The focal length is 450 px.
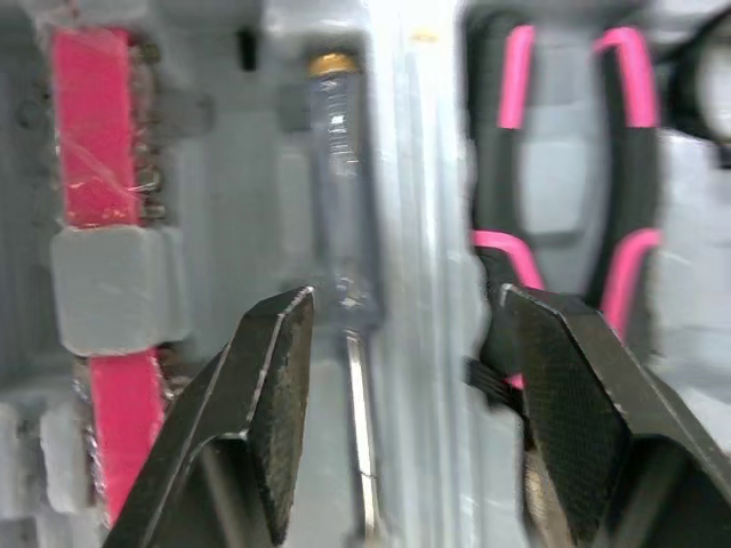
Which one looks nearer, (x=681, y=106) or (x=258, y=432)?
(x=258, y=432)

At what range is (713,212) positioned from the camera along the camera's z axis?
132 millimetres

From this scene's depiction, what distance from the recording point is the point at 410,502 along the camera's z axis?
4.96 inches

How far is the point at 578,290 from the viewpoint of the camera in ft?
0.411

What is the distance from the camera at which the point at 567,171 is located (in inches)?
4.79

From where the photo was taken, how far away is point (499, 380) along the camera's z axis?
4.72 inches

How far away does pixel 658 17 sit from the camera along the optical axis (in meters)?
0.117

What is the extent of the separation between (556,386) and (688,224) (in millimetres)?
91

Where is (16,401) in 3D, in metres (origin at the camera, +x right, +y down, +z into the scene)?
(-0.091, 0.032, 0.115)

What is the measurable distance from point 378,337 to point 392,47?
7.4cm

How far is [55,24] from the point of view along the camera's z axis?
10.1 centimetres

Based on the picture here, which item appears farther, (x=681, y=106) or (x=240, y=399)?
(x=681, y=106)

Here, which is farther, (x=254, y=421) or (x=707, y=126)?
(x=707, y=126)

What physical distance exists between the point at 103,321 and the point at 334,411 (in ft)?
0.207

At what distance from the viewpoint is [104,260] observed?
0.354 feet

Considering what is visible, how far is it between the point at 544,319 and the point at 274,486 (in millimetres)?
56

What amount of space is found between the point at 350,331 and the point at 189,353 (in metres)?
0.044

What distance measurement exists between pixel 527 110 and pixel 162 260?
4.05 inches

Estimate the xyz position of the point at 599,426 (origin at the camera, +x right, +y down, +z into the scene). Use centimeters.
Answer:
(3.3, 2.2, 6.4)

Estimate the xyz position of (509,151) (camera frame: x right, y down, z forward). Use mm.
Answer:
(38, -33, 118)

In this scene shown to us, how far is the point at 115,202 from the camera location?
108 mm
